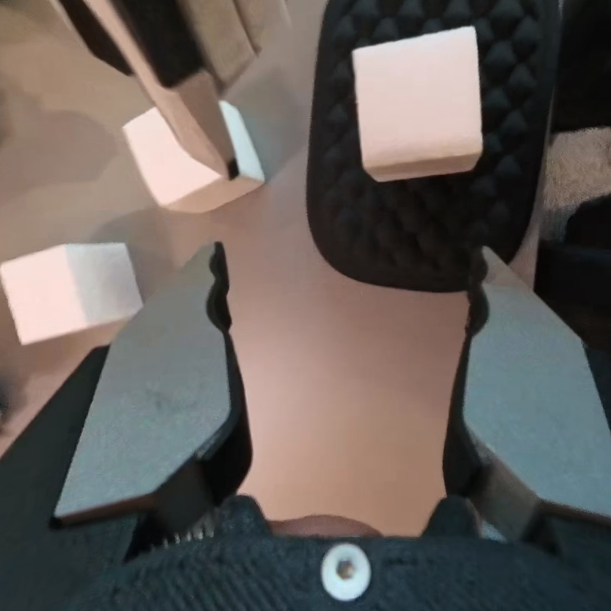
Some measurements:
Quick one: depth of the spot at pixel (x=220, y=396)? 3.2 inches.
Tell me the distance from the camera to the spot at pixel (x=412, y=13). Estimated at 8.0 inches.
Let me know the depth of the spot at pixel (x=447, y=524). Roughly 2.3 inches from the viewpoint.
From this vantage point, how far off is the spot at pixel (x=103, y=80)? It's 11.2 inches away.
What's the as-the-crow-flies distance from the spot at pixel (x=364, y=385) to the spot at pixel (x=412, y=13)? Approximately 8.3 inches.
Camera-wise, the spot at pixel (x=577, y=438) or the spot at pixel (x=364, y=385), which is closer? That's the spot at pixel (x=577, y=438).
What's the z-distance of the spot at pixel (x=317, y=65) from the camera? Around 9.0 inches.
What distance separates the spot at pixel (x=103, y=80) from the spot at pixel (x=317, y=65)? They're about 6.0 inches apart.
